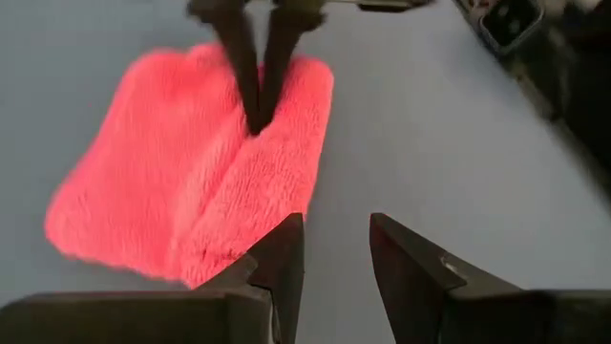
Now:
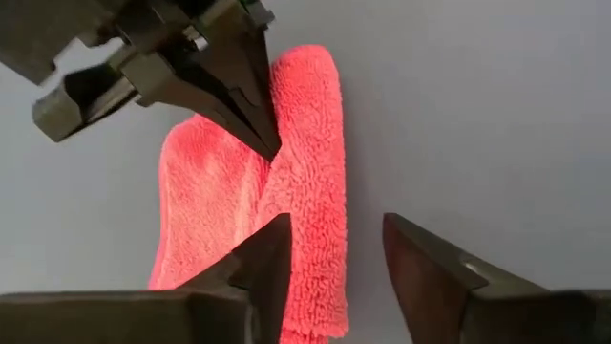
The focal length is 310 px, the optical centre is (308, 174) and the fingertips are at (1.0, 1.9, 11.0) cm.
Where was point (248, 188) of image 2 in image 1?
[221, 141]
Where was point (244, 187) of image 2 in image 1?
[217, 138]
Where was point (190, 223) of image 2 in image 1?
[137, 146]
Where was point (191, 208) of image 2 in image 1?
[144, 133]
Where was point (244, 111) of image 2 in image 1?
[260, 79]
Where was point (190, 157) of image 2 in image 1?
[166, 85]
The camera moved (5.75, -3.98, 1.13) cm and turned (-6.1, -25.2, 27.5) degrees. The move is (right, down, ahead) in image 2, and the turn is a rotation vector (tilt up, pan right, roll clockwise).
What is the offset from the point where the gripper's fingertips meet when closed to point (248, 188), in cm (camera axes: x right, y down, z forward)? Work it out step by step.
Same point in image 1: (221, 141)
Lens distortion: small
Corrected for the turn = (221, 141) rotated by (6.1, 25.2, -27.5) degrees = (342, 121)
Parallax in x = 342 - 248 = 94 px
Pixels from centre = 342 - 308 = 34 px
Depth = (focal length × move right - pixels from centre × move ahead) / parallax = (310 × 5.75 - 34 × 1.13) / 94 = (1782.5 - 38.42) / 94 = 1744.08 / 94 = 18.6 cm
Right of the camera = (x - centre x) × depth / focal length = (248 - 308) × 18.6 / 310 = -3.6 cm
Down from the camera = (y - centre y) × depth / focal length = (188 - 174) × 18.6 / 310 = 0.8 cm
From the fingertips = (right, down, depth) - fingertips = (-3.6, 0.8, 18.6) - (1.0, 1.9, 11.0) = (-4.6, -1.1, 7.6) cm
If I closed now, would that point be between the fingertips? no
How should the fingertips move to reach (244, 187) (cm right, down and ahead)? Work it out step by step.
Same point in image 1: (217, 138)
Lens distortion: small
Corrected for the turn = (217, 138) rotated by (6.1, 25.2, -27.5) degrees = (337, 120)
Parallax in x = 337 - 244 = 93 px
Pixels from centre = 337 - 308 = 29 px
Depth = (focal length × move right - pixels from centre × move ahead) / parallax = (310 × 5.75 - 29 × 1.13) / 93 = (1782.5 - 32.77) / 93 = 1749.73 / 93 = 18.8 cm
Right of the camera = (x - centre x) × depth / focal length = (244 - 308) × 18.8 / 310 = -3.9 cm
Down from the camera = (y - centre y) × depth / focal length = (187 - 174) × 18.8 / 310 = 0.8 cm
From the fingertips = (right, down, depth) - fingertips = (-3.9, 0.8, 18.8) - (1.0, 1.9, 11.0) = (-4.9, -1.1, 7.8) cm
If I closed now, would that point be between the fingertips? no
